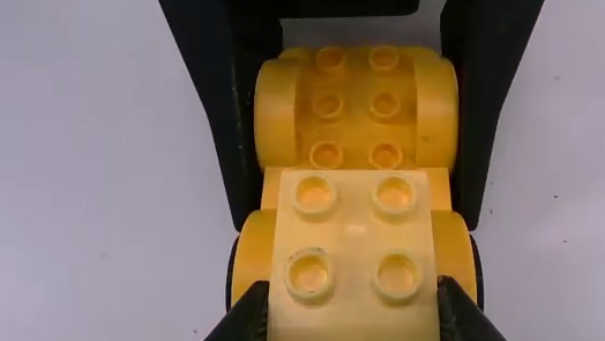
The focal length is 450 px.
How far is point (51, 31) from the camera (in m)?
0.181
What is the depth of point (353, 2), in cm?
14.1
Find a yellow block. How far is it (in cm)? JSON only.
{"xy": [353, 335], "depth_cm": 8.3}
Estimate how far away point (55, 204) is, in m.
0.147
